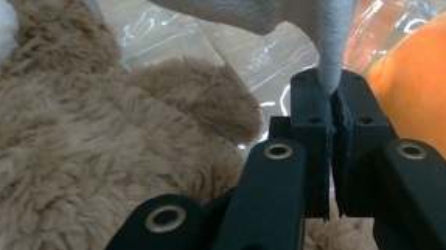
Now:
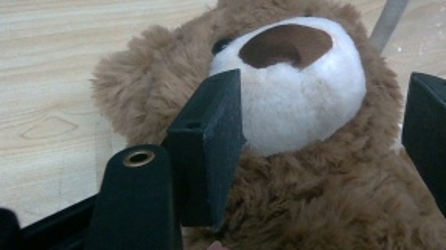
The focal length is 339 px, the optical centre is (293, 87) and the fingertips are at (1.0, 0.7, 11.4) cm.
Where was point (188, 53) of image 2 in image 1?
out of view
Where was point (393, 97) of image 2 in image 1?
[84, 30]
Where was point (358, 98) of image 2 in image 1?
out of view
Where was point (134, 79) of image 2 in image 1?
out of view
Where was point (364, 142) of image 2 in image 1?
[25, 63]
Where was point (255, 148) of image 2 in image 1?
out of view
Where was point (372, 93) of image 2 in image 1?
[40, 29]
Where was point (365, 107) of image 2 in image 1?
[28, 38]
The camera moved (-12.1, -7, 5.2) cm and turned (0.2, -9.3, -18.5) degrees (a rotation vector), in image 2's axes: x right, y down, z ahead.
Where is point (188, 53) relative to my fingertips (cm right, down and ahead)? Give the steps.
Match in image 1: out of view, so can't triangulate
Depth ≈ 13.8 cm
Right of the camera = (x - centre x) × depth / focal length = (188 - 293) × 13.8 / 339 = -4.3 cm
Down from the camera = (y - centre y) × depth / focal length = (53 - 87) × 13.8 / 339 = -1.4 cm
Offset = (right, down, depth) - fingertips = (-4.3, -1.4, 13.8) - (1.0, 0.7, 11.4) = (-5.3, -2.1, 2.4) cm
Would the fingertips close on that exact spot? no
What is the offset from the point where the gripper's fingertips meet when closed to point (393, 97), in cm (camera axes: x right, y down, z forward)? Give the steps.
Match in image 1: (84, 30)
Lens distortion: small
Corrected for the turn = (84, 30) rotated by (-0.2, 9.3, 18.5) degrees = (178, -15)
Shift in x = 178 - 393 = -215 px
Pixels from centre = 178 - 293 = -115 px
Depth = (focal length × move right - pixels from centre × move ahead) / shift = (339 × (-12.1) - (-115) × 5.2) / (-215) = (-4101.9 - (-598)) / (-215) = -3503.9 / (-215) = 16.3 cm
Right of the camera = (x - centre x) × depth / focal length = (393 - 293) × 16.3 / 339 = 4.8 cm
Down from the camera = (y - centre y) × depth / focal length = (97 - 87) × 16.3 / 339 = 0.5 cm
Offset = (right, down, depth) - fingertips = (4.8, 0.5, 16.3) - (1.0, 0.7, 11.4) = (3.8, -0.2, 4.9) cm
Would the fingertips close on that exact spot? no
